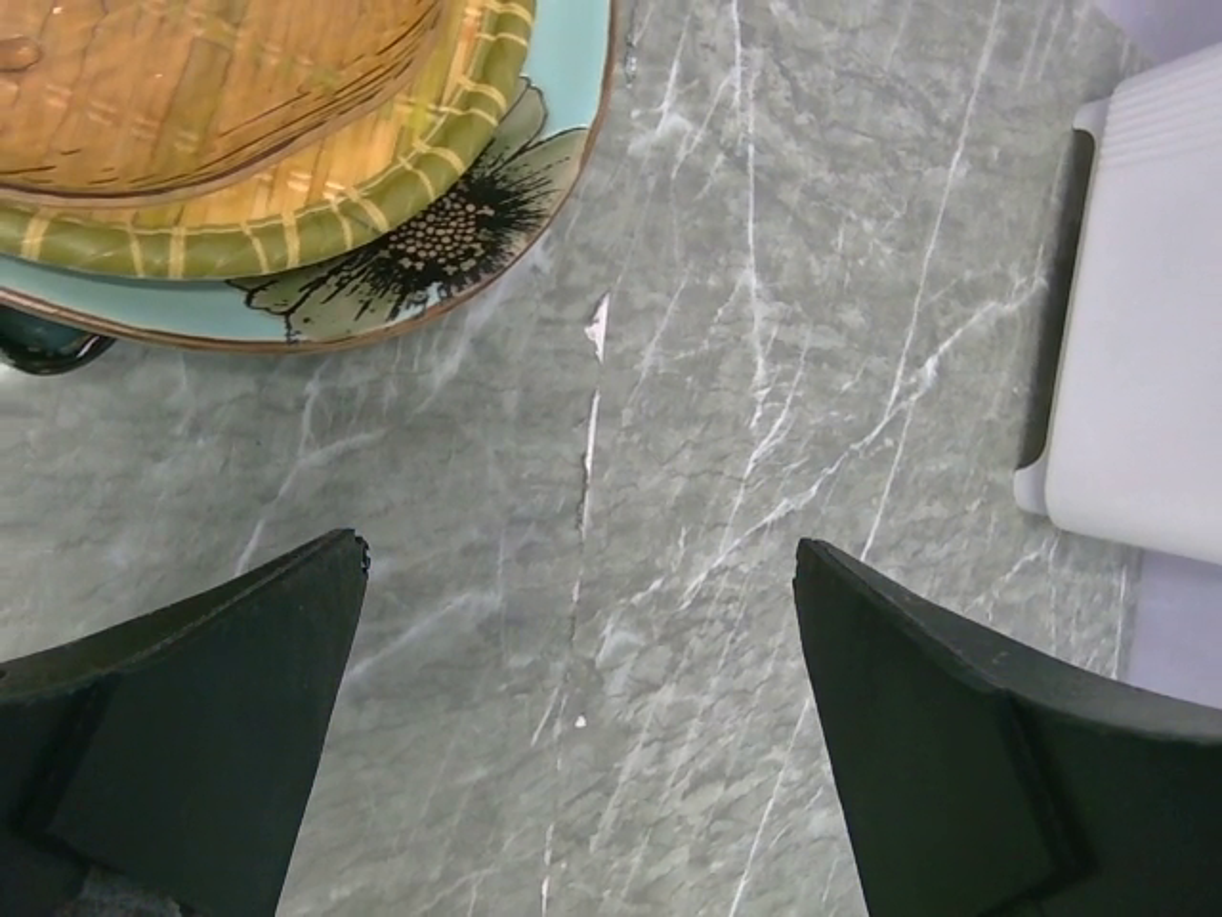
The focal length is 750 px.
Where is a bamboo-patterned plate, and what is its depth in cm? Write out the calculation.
Position in the image: (337, 191)
Opposite edges: (71, 267), (517, 76)
Size in the image = √((517 − 71)² + (267 − 76)²) = 485 px
Physical size ≈ 10.9 cm
Depth = focal length × physical size ÷ size in the image = 750 × 10.9 ÷ 485 = 16.9 cm
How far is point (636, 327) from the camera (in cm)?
30.8
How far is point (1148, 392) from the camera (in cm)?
43.2
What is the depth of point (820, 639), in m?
0.132
